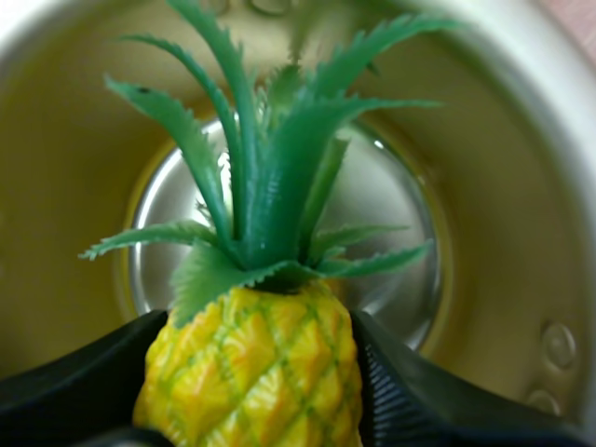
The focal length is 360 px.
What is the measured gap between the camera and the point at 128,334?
0.094 metres

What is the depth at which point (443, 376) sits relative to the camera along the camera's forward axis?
0.246 feet

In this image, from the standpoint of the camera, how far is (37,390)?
2.64 inches
